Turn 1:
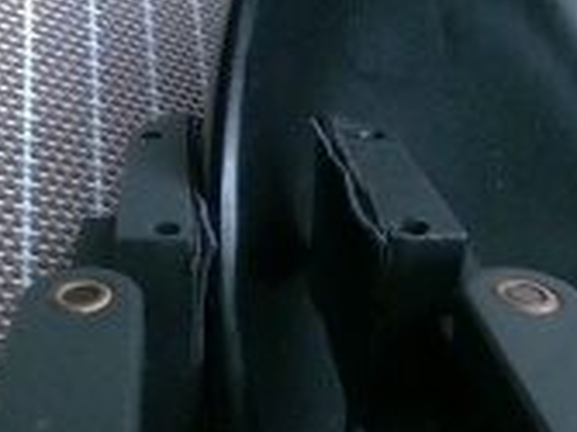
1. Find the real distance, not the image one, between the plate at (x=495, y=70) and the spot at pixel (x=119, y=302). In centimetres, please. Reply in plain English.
The actual distance between the plate at (x=495, y=70) and the spot at pixel (x=119, y=302) is close to 16.6 cm.
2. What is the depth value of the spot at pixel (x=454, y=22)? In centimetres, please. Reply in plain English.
Measured from the camera, the spot at pixel (x=454, y=22) is 19.5 cm away.
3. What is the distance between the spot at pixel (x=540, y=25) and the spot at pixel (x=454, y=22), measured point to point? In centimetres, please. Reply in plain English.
The Euclidean distance from the spot at pixel (x=540, y=25) to the spot at pixel (x=454, y=22) measures 3.8 cm.
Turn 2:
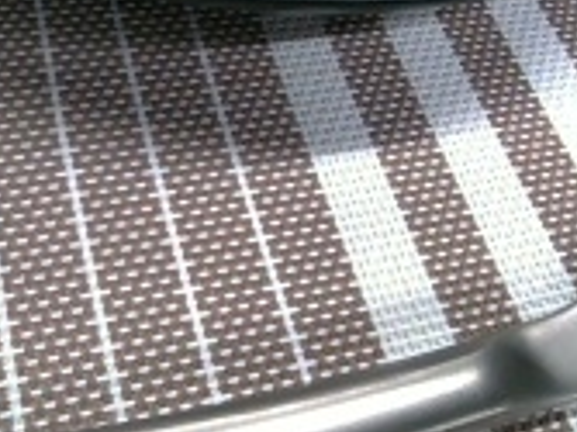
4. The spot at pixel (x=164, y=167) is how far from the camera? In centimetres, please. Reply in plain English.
In this image, the depth of the spot at pixel (x=164, y=167) is roughly 11.3 cm.
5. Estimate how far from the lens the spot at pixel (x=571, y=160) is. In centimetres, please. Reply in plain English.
The spot at pixel (x=571, y=160) appears at a camera distance of 13.4 cm.
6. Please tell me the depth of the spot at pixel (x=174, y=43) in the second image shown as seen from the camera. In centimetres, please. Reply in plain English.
The spot at pixel (x=174, y=43) in the second image shown lies at roughly 12.3 cm from the camera.
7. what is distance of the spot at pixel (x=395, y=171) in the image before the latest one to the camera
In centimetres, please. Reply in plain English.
The spot at pixel (x=395, y=171) in the image before the latest one lies at roughly 8.8 cm from the camera.
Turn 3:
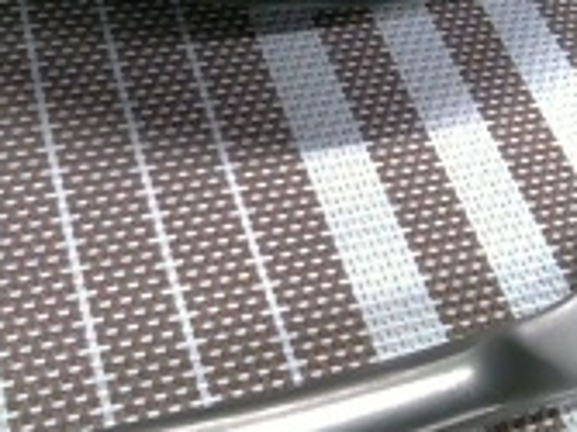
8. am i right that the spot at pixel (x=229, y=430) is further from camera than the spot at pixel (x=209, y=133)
No
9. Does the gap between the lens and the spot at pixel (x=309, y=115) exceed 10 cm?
Yes
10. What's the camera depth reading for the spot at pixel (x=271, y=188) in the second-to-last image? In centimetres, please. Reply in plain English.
The distance between the camera and the spot at pixel (x=271, y=188) in the second-to-last image comes out to 11.7 cm.
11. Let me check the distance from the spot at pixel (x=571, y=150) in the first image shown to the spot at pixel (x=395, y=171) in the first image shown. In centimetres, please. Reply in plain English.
Measured point to point, the spot at pixel (x=571, y=150) in the first image shown and the spot at pixel (x=395, y=171) in the first image shown are 15.4 cm apart.
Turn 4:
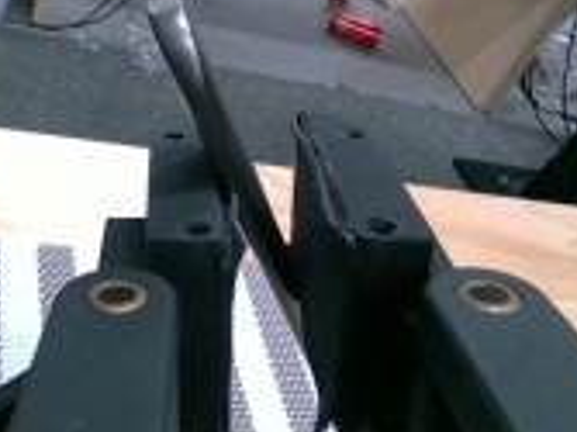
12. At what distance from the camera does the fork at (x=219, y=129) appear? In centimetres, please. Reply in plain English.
The estimated depth of the fork at (x=219, y=129) from the camera is 8.6 cm.
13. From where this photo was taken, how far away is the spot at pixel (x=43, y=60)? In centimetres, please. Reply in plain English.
The distance from the camera to the spot at pixel (x=43, y=60) is 137.9 cm.
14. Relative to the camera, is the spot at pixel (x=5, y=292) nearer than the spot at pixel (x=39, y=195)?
Yes
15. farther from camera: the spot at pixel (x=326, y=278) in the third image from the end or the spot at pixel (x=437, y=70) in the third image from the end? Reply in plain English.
Between the spot at pixel (x=326, y=278) in the third image from the end and the spot at pixel (x=437, y=70) in the third image from the end, the one lying at greater depth is the spot at pixel (x=437, y=70) in the third image from the end.
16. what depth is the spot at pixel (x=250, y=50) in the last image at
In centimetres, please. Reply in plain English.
The distance from the camera to the spot at pixel (x=250, y=50) in the last image is 174.6 cm.
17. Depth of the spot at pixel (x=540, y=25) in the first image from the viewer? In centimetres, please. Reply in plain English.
From the lens, the spot at pixel (x=540, y=25) in the first image is about 22.0 cm away.
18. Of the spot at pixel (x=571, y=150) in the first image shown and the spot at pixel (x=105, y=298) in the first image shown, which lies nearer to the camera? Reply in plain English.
Comparing how far the spot at pixel (x=571, y=150) in the first image shown and the spot at pixel (x=105, y=298) in the first image shown are from the camera, the nearer is the spot at pixel (x=105, y=298) in the first image shown.
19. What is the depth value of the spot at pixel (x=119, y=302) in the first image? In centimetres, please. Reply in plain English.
Along the camera's viewing axis, the spot at pixel (x=119, y=302) in the first image is 6.9 cm out.
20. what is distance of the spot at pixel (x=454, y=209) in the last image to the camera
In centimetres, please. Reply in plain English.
Relative to the camera, the spot at pixel (x=454, y=209) in the last image sits at a depth of 33.5 cm.
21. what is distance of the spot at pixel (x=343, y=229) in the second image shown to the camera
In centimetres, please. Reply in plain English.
The spot at pixel (x=343, y=229) in the second image shown appears at a camera distance of 11.7 cm.
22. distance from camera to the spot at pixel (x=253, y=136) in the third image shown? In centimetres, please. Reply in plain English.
The depth at the spot at pixel (x=253, y=136) in the third image shown is 11.8 cm.
